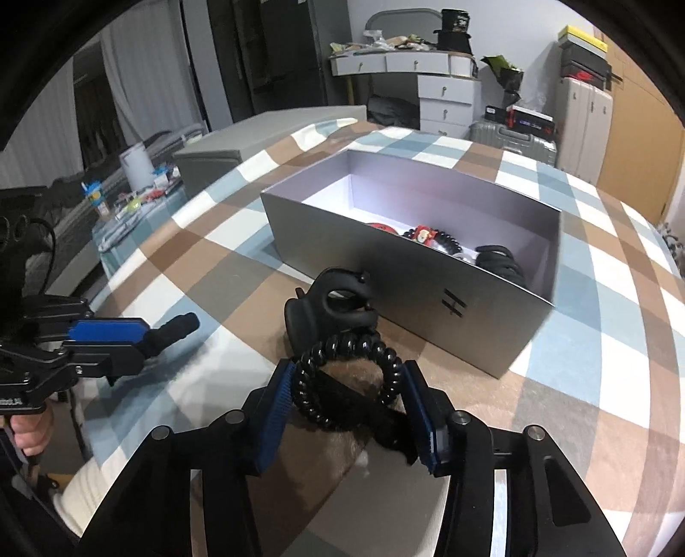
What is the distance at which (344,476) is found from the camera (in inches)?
4.06

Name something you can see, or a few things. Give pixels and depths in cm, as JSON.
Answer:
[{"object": "silver box", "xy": [385, 274], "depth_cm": 13.3}]

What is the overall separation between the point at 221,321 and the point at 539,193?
1.255 ft

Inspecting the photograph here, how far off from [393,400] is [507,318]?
63 mm

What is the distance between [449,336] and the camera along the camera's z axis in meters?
0.130

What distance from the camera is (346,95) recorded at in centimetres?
156.9

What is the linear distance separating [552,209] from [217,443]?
0.204m

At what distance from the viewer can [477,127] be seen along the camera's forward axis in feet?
3.287

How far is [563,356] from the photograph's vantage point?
0.408 ft

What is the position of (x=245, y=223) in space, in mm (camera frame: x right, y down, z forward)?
(-112, -80, 262)

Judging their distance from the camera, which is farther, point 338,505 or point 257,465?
point 338,505

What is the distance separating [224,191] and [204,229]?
0.308ft

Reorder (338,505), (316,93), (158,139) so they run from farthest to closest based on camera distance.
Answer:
(316,93) > (158,139) > (338,505)

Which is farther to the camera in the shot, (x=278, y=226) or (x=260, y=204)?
(x=260, y=204)

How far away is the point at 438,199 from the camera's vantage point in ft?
0.596

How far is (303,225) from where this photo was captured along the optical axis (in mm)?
154

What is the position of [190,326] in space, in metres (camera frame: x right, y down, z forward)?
(-0.082, 0.015, 0.118)

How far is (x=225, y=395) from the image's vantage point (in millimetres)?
136
